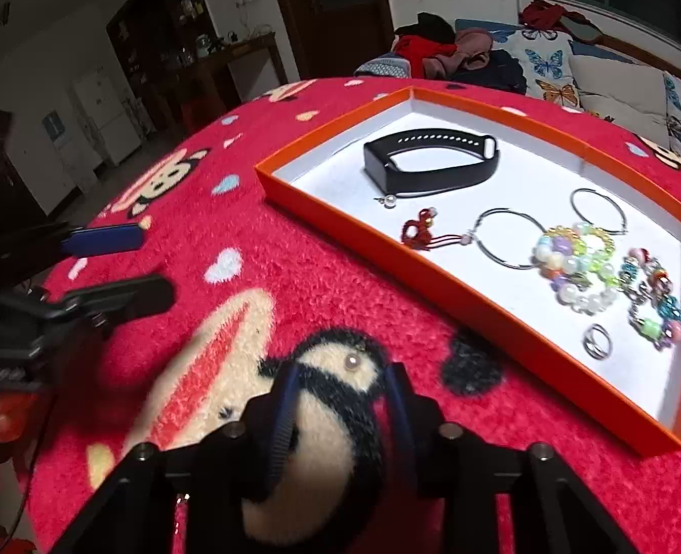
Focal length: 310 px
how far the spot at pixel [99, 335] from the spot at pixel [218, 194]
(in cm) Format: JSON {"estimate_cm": 16.5}
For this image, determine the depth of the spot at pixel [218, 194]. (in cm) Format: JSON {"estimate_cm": 26.9}
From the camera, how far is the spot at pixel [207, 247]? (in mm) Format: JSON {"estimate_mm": 218}
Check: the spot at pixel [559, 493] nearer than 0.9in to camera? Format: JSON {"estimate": false}
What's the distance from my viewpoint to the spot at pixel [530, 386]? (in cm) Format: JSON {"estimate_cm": 11.2}
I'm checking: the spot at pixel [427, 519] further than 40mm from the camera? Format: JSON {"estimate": true}
